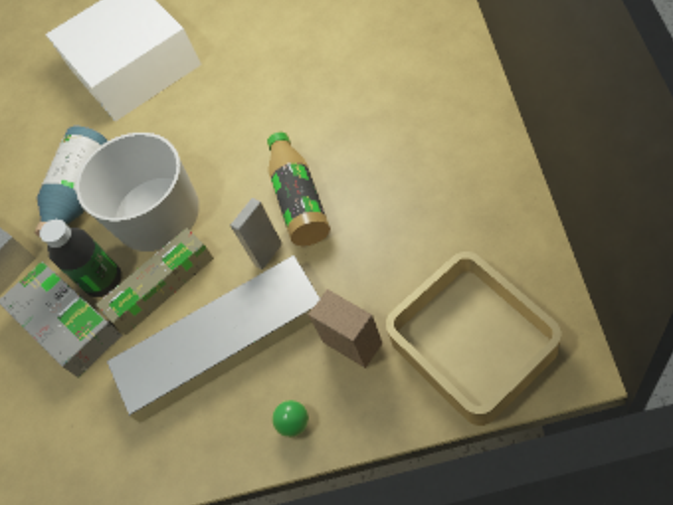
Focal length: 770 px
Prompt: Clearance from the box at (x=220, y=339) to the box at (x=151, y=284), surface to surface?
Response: 3.7 cm

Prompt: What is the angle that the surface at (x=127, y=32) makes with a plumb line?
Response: 90°

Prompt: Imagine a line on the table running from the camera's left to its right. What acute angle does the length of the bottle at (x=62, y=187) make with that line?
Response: 79°

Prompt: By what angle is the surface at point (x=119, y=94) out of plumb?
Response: 0°

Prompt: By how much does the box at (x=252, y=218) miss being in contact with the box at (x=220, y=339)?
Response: 2.2 cm

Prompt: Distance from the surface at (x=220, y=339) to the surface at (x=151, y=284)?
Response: 11.9 cm

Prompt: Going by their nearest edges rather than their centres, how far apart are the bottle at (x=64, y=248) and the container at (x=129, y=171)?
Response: 2.0 cm

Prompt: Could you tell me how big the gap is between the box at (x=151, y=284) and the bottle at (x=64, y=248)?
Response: 2.7 cm

